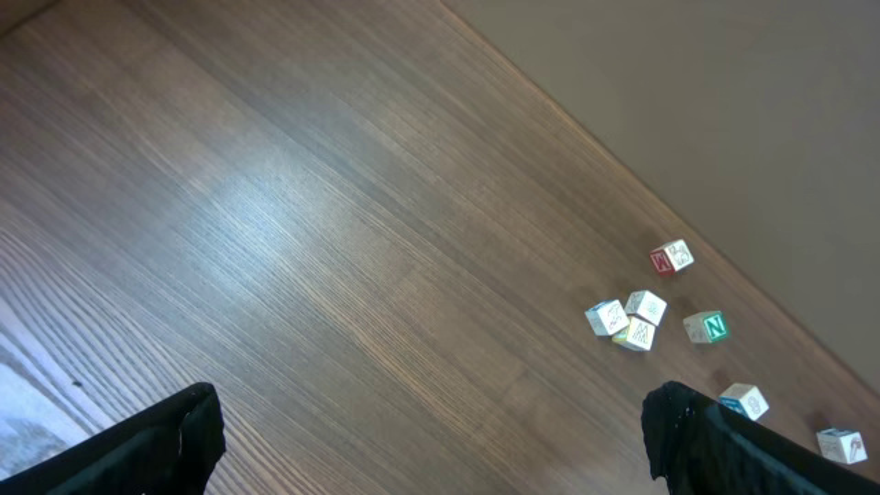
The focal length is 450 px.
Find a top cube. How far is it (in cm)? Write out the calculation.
Location: (670, 256)
Opposite edges: (654, 266), (687, 250)
Size in the image = √((687 - 654)² + (266 - 250)²) = 37 px
Real size ≈ 4.2 cm
Depth = focal length × real size / size in the image = 450 × 4.2 / 37 = 51.1 cm
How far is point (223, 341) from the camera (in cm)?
43.3
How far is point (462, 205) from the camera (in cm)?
51.7
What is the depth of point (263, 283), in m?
0.452
